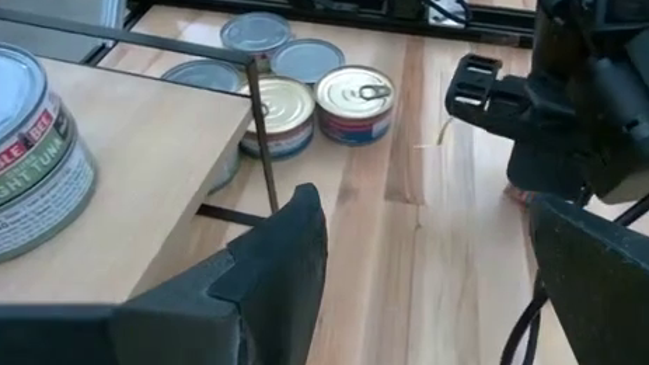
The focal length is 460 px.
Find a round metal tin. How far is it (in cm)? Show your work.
Pixel: (306, 58)
Endpoints: (276, 50), (337, 68)
Apparent size = sqrt((337 - 276)^2 + (68 - 50)^2) = 64 px
Actual size ≈ 7.6 cm
Depth = focal length * actual size / apparent size = 460 * 7.6 / 64 = 54.6 cm
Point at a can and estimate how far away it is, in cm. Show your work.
Pixel: (355, 91)
Endpoints: (318, 105), (393, 105)
Apparent size = 393 - 318 = 75 px
Actual size ≈ 7.5 cm
Depth = focal length * actual size / apparent size = 460 * 7.5 / 75 = 46.0 cm
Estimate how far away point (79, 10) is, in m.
0.626
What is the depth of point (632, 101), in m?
0.212
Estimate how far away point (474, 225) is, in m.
0.418
